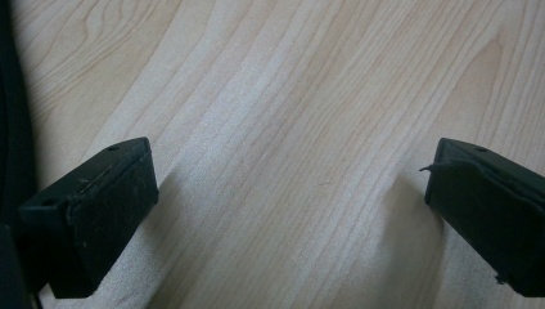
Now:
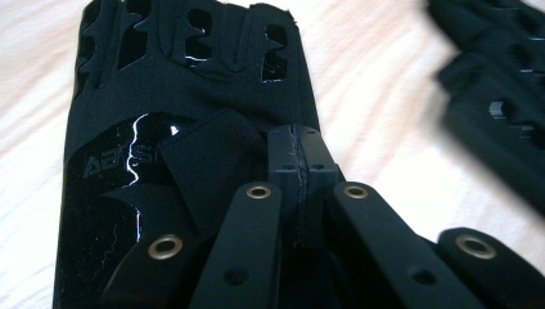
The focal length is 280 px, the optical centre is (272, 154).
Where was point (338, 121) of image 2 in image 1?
out of view
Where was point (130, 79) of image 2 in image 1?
out of view
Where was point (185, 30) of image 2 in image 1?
out of view
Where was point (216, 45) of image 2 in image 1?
out of view
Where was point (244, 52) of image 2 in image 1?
out of view
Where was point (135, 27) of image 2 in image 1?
out of view
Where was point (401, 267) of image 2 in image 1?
on the gripper
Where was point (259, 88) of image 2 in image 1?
out of view
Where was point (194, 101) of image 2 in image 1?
out of view
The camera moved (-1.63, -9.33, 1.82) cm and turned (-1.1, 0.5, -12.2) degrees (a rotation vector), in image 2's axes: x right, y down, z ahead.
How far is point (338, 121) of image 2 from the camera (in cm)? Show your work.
Same point in image 1: out of view, so can't triangulate
Depth ~ 12.6 cm
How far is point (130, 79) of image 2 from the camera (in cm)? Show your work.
Same point in image 1: out of view, so can't triangulate
Depth ~ 10.2 cm
